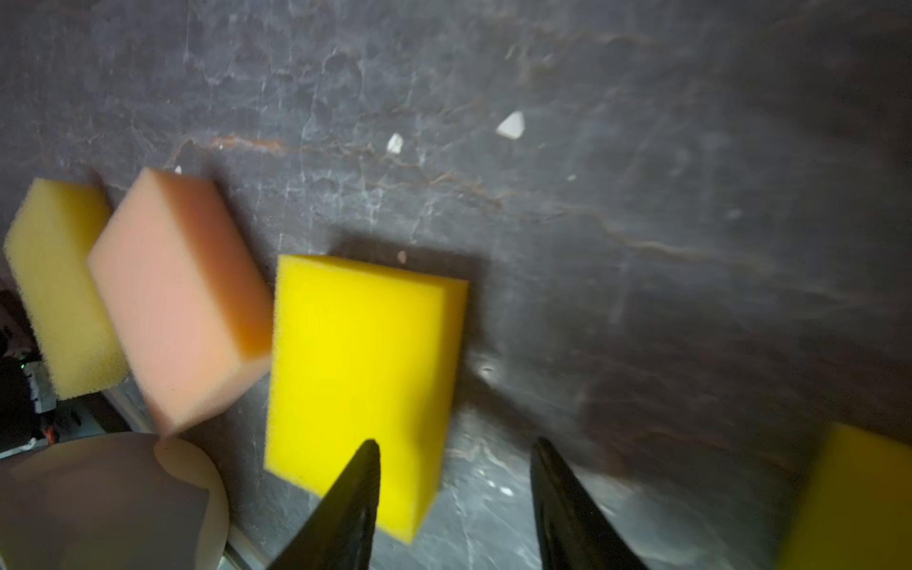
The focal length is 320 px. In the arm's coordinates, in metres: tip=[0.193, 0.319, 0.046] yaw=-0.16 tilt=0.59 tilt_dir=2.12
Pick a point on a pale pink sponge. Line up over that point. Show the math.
Pale pink sponge: pixel (182, 288)
Spot straight below the gripper: (479, 412)
Error right in the image: about -0.127 m
Error up in the image: about 0.044 m
Image right, in the arm's axes = (cos(yaw), sin(yaw)) = (cos(-0.16), sin(-0.16)) = (0.987, -0.159)
Image up, in the arm's axes = (-sin(yaw), cos(yaw)) = (0.159, 0.987)
Move = error right * image right + error up * image up = -0.127 * (0.987, -0.159) + 0.044 * (0.159, 0.987) = (-0.118, 0.064) m
Goal = tip + move = (0.193, 0.319) + (-0.118, 0.064) = (0.075, 0.383) m
Length of the move = sqrt((-0.118)^2 + 0.064^2) = 0.134 m
Lined up before moving (within 0.02 m)? 0.134 >= 0.02, so no
